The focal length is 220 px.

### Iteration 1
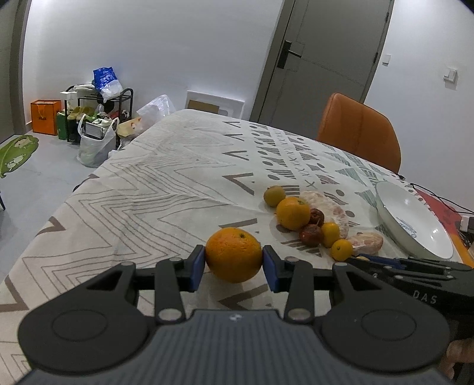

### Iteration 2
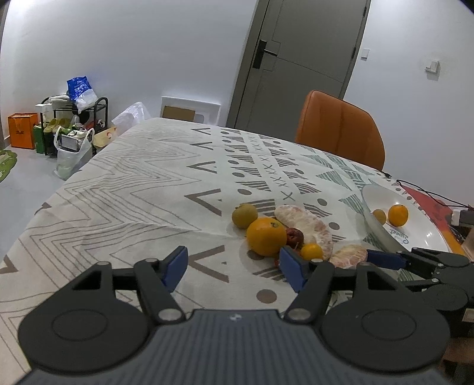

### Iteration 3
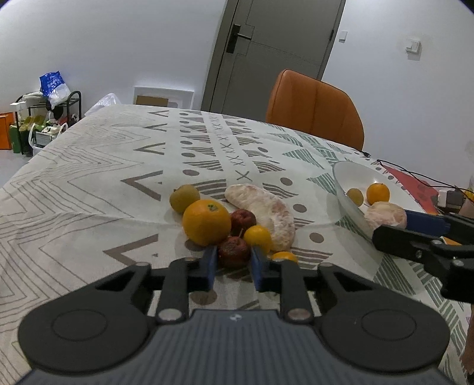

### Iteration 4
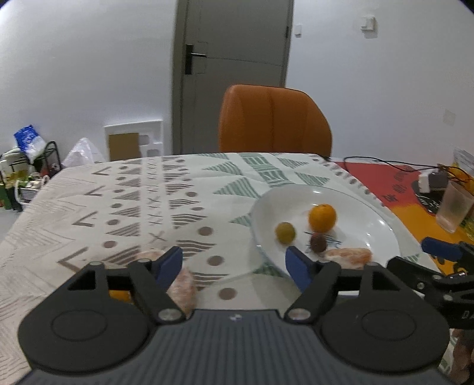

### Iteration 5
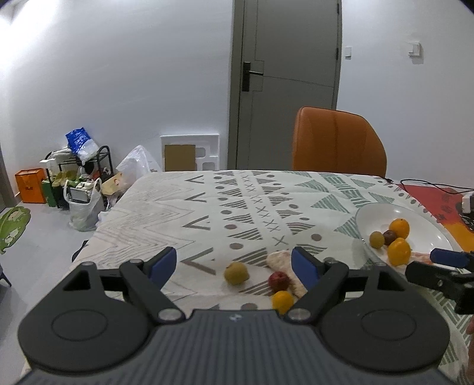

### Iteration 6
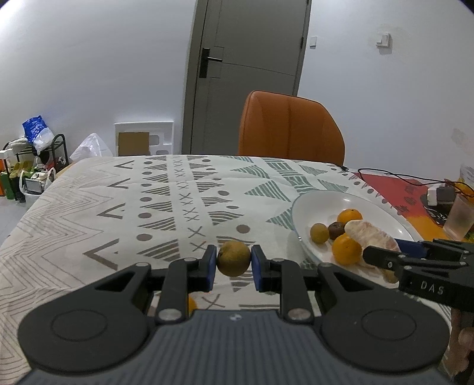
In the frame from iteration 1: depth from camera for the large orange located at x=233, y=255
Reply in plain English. I'd say 134 mm.
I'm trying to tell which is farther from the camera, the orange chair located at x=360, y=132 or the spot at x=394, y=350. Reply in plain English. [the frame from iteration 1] The orange chair located at x=360, y=132 is farther.
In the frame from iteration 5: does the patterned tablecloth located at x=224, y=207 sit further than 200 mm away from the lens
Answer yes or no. Yes.
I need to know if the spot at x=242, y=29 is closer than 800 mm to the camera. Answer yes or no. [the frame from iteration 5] No.
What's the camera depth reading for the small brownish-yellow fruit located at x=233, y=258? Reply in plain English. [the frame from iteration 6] About 127 mm.
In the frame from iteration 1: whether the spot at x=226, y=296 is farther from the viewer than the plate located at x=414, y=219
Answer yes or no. No.
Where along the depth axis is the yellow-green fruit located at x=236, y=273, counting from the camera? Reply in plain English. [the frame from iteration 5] Maybe 238 mm.
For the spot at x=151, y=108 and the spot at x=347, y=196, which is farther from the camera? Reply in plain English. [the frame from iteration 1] The spot at x=151, y=108 is further.
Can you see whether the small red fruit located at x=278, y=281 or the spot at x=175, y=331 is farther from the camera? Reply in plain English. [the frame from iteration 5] Farther: the small red fruit located at x=278, y=281
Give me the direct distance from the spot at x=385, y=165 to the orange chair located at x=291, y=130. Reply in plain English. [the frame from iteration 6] The distance is about 552 mm.
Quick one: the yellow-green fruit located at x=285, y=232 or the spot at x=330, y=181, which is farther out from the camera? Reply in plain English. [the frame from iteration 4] The farther one is the spot at x=330, y=181.
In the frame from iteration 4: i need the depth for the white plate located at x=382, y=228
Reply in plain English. That's 267 mm.
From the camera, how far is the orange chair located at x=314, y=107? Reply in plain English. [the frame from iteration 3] The camera is 767 mm from the orange chair located at x=314, y=107.
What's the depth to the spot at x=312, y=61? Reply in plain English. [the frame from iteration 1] It's 1387 mm away.
